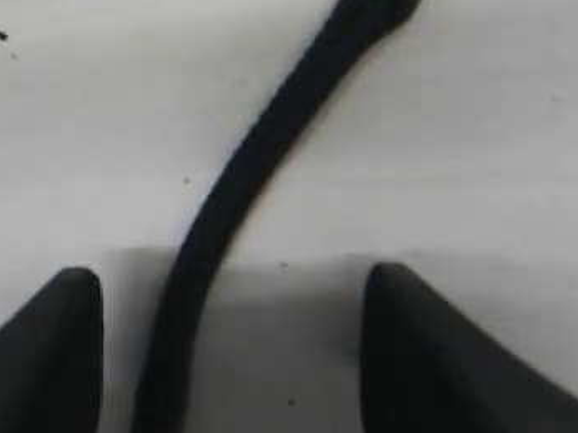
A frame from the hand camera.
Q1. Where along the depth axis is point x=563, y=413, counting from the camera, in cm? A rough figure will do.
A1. About 8 cm

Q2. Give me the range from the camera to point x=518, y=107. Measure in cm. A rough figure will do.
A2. About 13 cm

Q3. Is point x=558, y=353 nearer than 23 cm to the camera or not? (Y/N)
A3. Y

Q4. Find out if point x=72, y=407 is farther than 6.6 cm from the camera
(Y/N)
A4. Y

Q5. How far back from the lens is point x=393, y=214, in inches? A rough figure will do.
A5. About 5 in

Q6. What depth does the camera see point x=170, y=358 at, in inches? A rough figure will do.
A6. About 5 in

